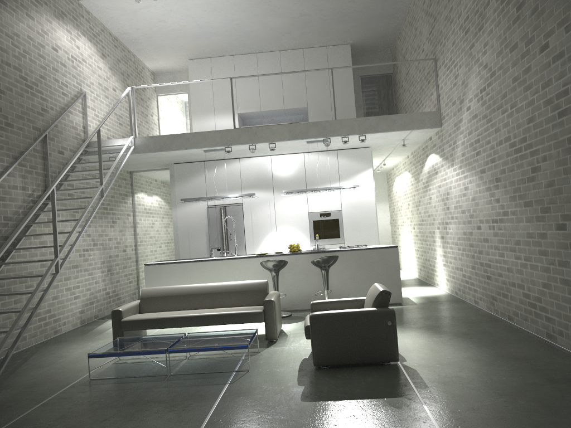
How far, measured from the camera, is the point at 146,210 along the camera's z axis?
1127 centimetres

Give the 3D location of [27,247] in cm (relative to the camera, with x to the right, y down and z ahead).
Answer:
(-371, 48, 711)

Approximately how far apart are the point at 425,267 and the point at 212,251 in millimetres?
4731

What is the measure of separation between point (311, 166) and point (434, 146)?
2.49m

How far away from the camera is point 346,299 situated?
5.61 m

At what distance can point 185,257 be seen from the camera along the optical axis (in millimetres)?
10516

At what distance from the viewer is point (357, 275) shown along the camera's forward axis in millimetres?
8386

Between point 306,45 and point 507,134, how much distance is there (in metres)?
7.70

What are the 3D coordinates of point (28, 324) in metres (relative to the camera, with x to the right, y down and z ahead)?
(-2.83, 1.22, 5.44)

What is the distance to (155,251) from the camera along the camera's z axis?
442 inches

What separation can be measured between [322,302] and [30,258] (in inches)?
173

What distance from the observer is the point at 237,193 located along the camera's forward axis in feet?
34.4

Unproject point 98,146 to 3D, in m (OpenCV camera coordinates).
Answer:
(-2.89, -1.04, 7.66)

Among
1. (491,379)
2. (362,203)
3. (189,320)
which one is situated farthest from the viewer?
(362,203)

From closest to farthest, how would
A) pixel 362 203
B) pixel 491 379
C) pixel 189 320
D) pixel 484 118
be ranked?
pixel 491 379 → pixel 189 320 → pixel 484 118 → pixel 362 203

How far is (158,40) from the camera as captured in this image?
11.5 meters

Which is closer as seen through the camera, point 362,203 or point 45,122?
point 45,122

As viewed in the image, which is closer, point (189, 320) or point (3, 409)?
point (3, 409)

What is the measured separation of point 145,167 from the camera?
1090cm

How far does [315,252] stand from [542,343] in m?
3.99

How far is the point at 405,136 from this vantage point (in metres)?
9.41

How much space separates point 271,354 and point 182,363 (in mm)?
977
